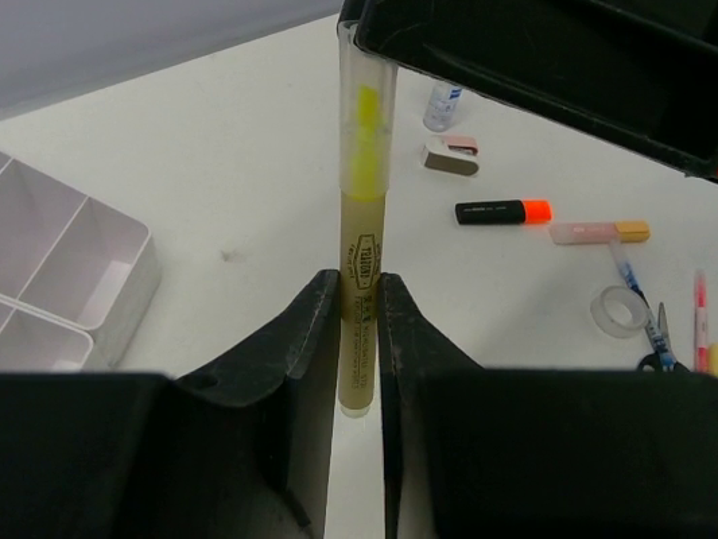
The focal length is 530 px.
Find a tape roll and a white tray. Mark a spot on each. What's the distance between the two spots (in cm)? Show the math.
Tape roll: pixel (617, 295), depth: about 52.2 cm
White tray: pixel (51, 256), depth: about 36.5 cm
Offset in the image plane: about 46.9 cm
Depth offset = 52.2 - 36.5 = 15.7 cm
Straight-line distance = sqrt(offset in the image plane^2 + depth offset^2) = sqrt(46.9^2 + 15.7^2) = 49.5 cm
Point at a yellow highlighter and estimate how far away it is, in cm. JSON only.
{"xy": [368, 77], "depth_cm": 10.8}
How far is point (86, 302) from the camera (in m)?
0.43
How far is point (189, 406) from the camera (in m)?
0.04
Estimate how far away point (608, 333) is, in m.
0.51
